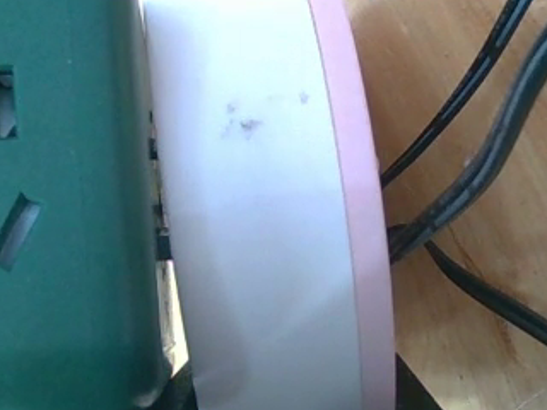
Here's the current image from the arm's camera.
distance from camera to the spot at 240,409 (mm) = 98
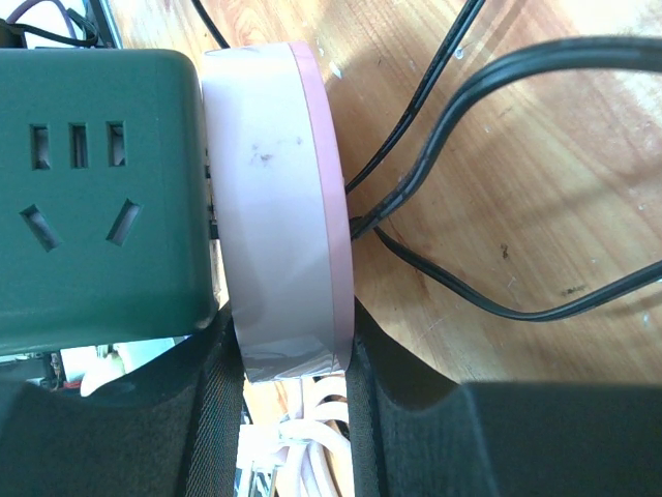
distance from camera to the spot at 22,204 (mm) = 75
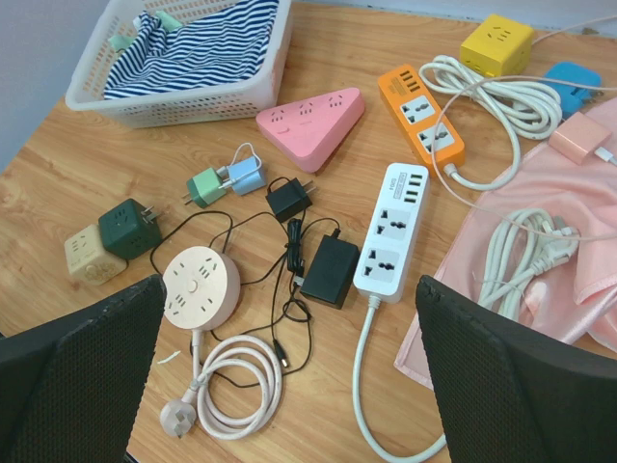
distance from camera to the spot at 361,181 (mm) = 528
